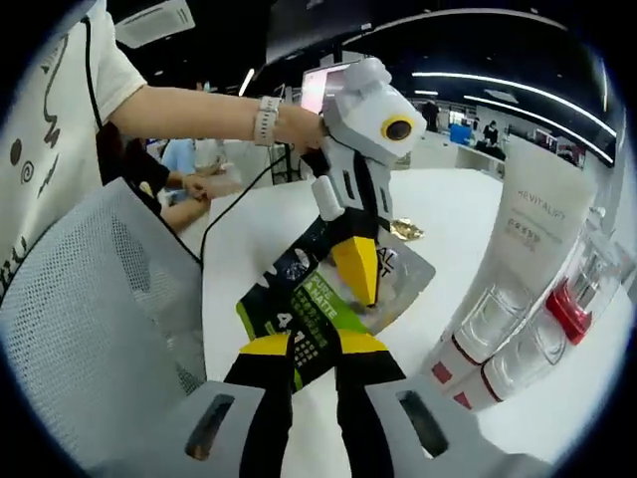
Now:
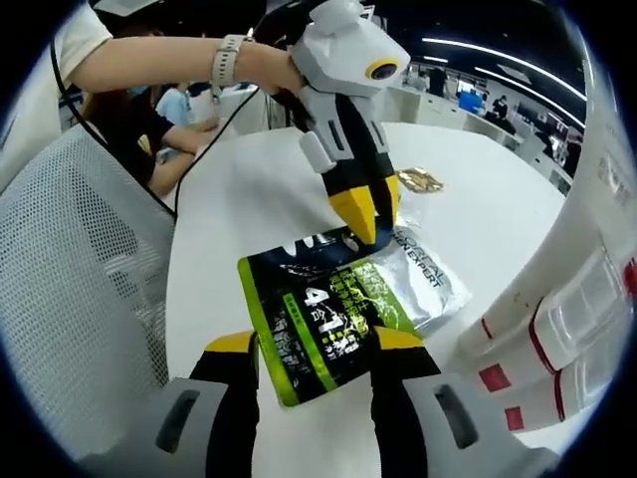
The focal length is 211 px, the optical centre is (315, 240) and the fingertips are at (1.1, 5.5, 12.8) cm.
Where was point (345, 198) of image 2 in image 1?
[348, 247]
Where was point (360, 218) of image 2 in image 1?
[360, 269]
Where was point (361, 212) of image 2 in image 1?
[362, 262]
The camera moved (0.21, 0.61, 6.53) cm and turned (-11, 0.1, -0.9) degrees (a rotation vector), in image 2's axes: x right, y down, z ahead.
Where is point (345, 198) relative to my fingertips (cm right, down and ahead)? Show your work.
In image 1: (348, 247)
Lens distortion: small
With the camera's turn undone = (348, 247) rotated by (11, -0.1, 0.9) degrees = (348, 207)
Disparity in y = 207 − 198 = 9 px, too small to triangulate
Depth by eye ≈ 15.1 cm
Right of the camera = (x − centre x) × depth / focal length = (345 − 315) × 15.1 / 211 = 2.1 cm
Down from the camera = (y − centre y) × depth / focal length = (198 − 240) × 15.1 / 211 = -3.0 cm
Offset = (right, down, depth) − fingertips = (2.1, -3.0, 15.1) − (1.1, 5.5, 12.8) = (1.0, -8.5, 2.3) cm
Would the fingertips close on that exact spot? no
